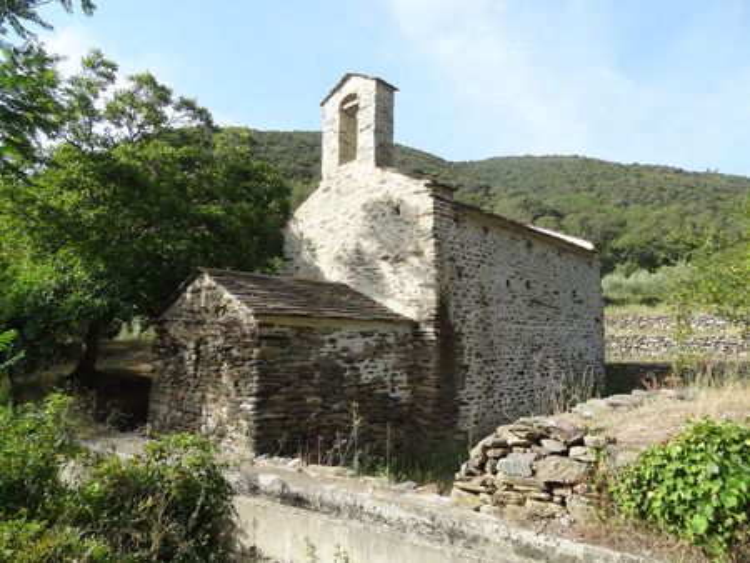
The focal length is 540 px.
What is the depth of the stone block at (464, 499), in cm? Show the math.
Endpoints: (450, 491), (483, 504)
Physical size ≈ 38.2 cm
Size in pixels = √((483 - 450)² + (504 - 491)²) = 35 px
Depth = focal length × physical size / size in pixels = 540 × 38.2 / 35 = 589.4 cm
